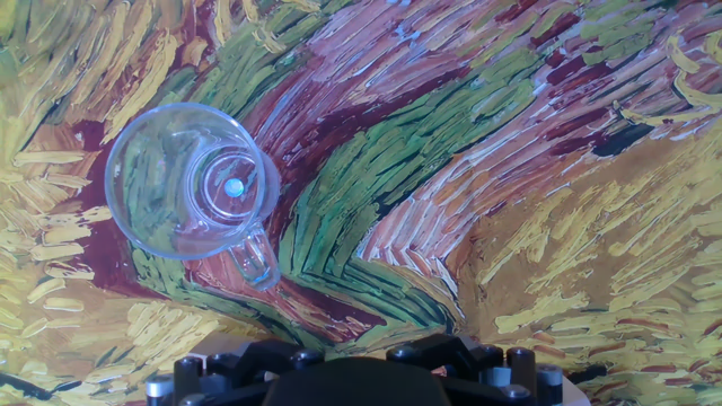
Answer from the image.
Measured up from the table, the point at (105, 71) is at 0 mm.
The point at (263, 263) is 26 mm above the table.
